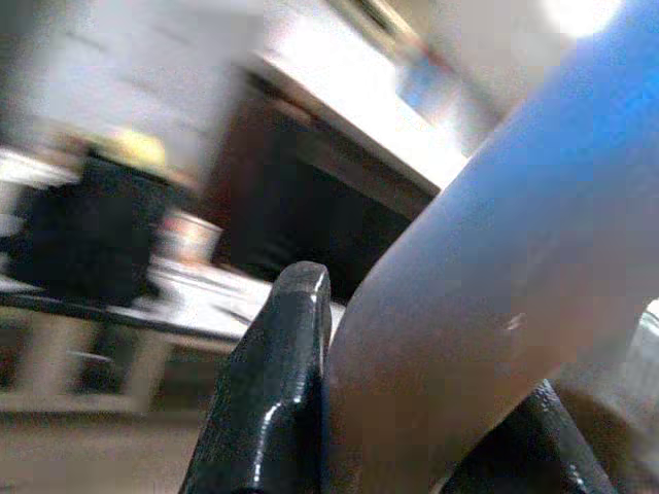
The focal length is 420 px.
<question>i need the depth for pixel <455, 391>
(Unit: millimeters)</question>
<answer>Estimated at 75 millimeters.</answer>
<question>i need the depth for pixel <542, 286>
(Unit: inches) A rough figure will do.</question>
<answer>It's roughly 3 inches from the lens.</answer>
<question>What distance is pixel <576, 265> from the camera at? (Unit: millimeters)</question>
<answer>69 millimeters or so.</answer>
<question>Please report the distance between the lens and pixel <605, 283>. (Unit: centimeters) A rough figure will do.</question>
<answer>Looks like 7 centimeters.</answer>
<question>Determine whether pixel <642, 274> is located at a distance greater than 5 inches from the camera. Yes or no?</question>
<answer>No.</answer>
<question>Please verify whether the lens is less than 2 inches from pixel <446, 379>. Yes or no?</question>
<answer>No.</answer>
